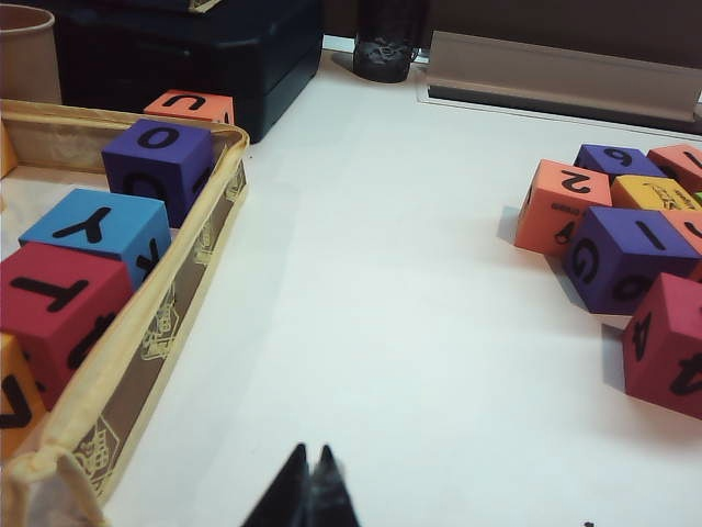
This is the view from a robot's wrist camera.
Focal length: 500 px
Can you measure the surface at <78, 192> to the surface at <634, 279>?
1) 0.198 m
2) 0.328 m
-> 2
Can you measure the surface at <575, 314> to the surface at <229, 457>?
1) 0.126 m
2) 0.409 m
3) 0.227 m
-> 3
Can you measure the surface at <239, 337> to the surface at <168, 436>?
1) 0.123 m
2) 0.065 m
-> 2
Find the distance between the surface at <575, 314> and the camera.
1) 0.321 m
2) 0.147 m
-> 1
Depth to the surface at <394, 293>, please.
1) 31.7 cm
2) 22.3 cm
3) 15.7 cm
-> 1
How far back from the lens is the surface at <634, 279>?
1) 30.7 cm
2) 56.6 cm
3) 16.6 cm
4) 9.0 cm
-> 1
